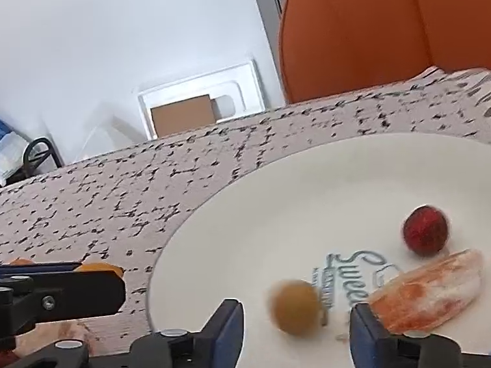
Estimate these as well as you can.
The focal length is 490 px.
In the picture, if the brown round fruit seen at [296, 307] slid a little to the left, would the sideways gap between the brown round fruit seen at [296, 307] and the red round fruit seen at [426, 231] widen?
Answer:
yes
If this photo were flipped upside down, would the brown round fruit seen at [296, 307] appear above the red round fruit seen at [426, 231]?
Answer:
yes
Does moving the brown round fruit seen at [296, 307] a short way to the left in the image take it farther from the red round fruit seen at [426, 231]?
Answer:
yes
